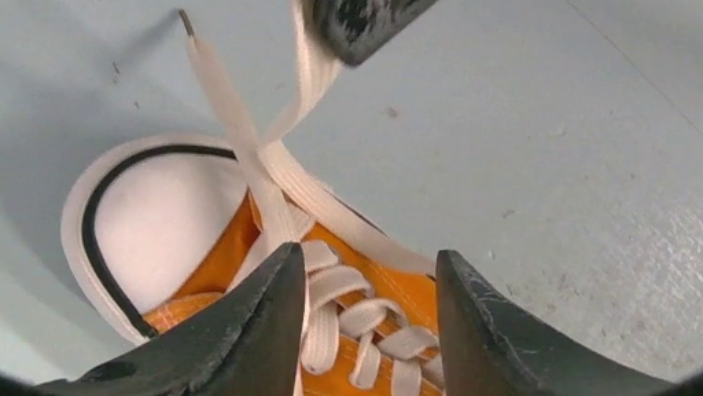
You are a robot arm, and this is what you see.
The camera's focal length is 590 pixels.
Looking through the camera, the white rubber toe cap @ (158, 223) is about 8 in away.
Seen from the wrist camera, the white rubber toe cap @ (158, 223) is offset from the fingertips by 3 in left.
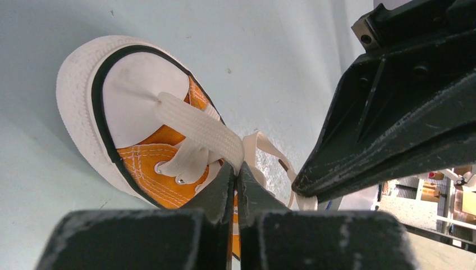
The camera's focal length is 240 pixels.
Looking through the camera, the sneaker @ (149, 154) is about 5 in away.
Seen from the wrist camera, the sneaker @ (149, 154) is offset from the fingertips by 2 in left.
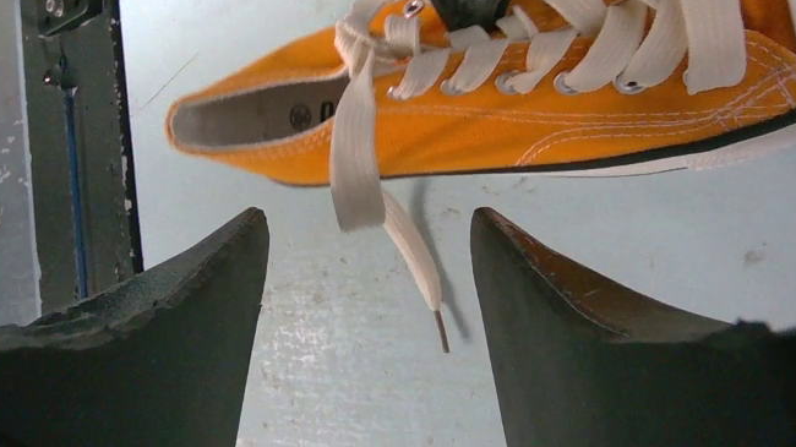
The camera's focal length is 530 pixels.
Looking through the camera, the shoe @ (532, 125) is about 6 in away.
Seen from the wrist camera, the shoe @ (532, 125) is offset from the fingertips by 2 in right.
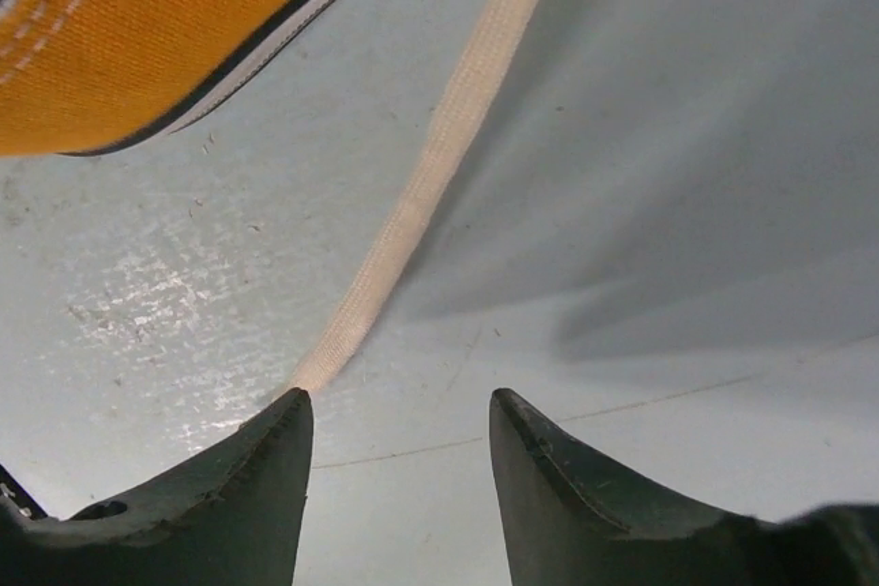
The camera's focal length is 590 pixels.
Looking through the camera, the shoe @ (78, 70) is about 4 in away.
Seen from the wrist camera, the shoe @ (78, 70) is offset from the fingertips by 2 in left.
